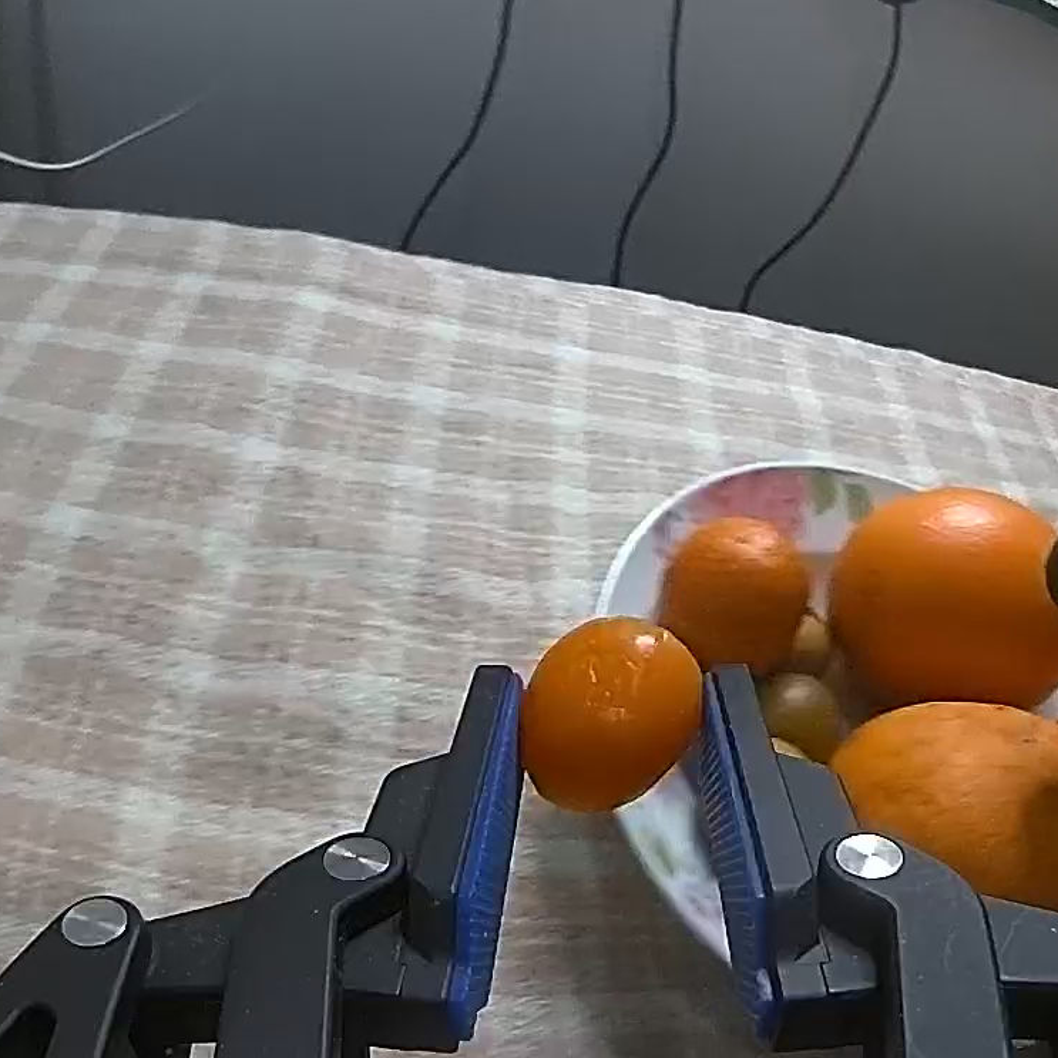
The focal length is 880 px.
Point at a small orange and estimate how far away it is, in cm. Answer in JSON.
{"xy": [736, 584], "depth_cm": 19.5}
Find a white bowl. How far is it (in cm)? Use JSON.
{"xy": [815, 500], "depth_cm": 26.6}
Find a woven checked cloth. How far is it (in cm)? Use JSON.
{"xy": [16, 564], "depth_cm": 19.6}
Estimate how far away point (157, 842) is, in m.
0.161
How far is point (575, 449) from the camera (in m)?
0.294
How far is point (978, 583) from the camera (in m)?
0.206
